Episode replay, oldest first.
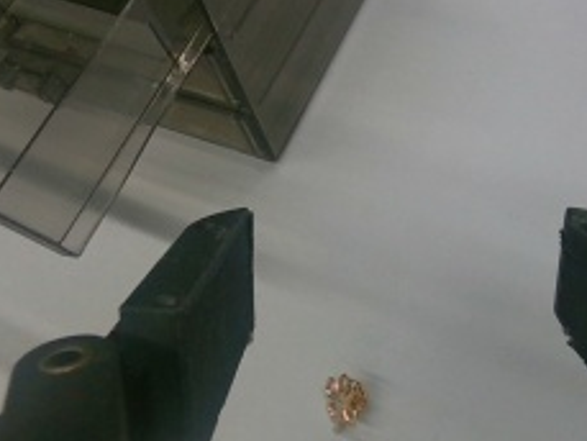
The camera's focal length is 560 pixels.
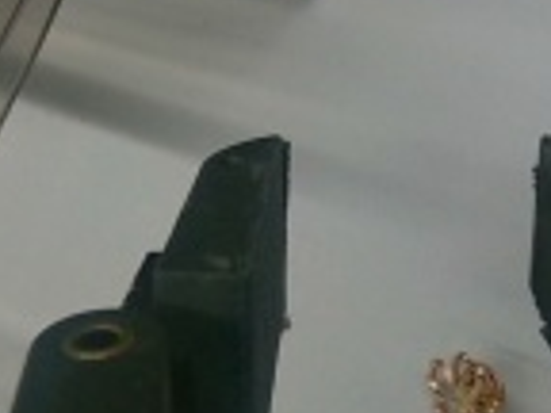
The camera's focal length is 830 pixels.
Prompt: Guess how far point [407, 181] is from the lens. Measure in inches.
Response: About 7.0 inches from the camera.

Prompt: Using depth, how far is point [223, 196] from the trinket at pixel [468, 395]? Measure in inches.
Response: About 3.4 inches apart.

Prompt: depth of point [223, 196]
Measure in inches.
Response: The depth is 3.4 inches.

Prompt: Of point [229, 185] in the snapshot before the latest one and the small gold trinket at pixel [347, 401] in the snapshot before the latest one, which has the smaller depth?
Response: Should be the small gold trinket at pixel [347, 401] in the snapshot before the latest one.

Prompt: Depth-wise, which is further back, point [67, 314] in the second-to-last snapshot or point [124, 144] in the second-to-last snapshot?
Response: Point [67, 314] in the second-to-last snapshot, by depth.

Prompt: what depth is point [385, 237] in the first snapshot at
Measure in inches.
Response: It's 8.3 inches away.

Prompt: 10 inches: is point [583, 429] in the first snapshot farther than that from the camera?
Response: No

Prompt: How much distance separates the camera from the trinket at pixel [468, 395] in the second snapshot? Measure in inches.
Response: Somewhere near 6.0 inches.

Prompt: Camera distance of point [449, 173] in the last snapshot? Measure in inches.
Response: Around 6.9 inches.

